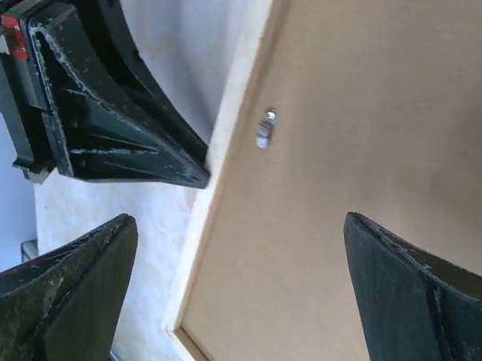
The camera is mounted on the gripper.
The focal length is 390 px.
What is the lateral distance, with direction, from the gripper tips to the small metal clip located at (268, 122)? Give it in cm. Right 1.4 centimetres.
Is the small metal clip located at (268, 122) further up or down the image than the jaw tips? Up.
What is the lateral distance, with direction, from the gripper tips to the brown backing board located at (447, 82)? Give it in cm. Right 8.3 centimetres.
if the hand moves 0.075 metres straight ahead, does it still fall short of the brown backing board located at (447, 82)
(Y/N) N.
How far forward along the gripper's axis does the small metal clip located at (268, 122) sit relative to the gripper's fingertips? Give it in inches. 3.1 inches.
